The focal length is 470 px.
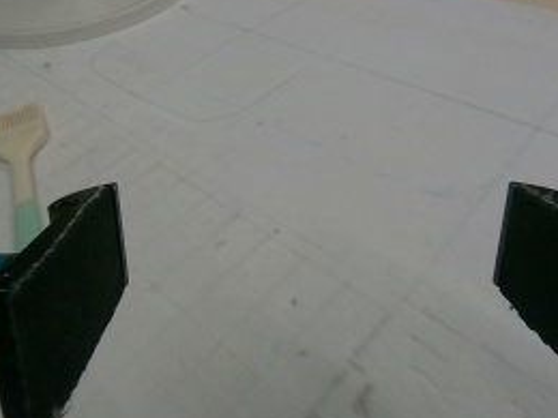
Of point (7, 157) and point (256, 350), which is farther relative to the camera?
point (7, 157)

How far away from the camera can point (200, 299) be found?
0.590 ft

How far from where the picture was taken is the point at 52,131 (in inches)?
10.44

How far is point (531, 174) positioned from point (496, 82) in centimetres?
7.6

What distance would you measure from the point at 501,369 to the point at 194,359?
101 millimetres

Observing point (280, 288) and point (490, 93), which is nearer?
point (280, 288)

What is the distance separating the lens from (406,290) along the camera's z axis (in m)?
0.175

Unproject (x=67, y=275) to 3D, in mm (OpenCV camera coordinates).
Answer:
(-35, 11, 76)

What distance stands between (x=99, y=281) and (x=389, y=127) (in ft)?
0.615

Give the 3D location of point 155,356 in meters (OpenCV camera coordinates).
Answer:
(-0.044, 0.052, 0.165)

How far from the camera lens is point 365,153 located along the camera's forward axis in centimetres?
22.9

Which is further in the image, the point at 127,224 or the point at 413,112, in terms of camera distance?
the point at 413,112

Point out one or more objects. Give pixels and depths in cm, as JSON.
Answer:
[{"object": "brush", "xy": [24, 174], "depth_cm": 23.7}]

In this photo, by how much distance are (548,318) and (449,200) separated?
0.121 m

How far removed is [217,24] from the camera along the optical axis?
0.343 m

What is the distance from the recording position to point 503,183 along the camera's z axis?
0.684 ft

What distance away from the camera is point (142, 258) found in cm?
19.6

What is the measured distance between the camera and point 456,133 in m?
0.234
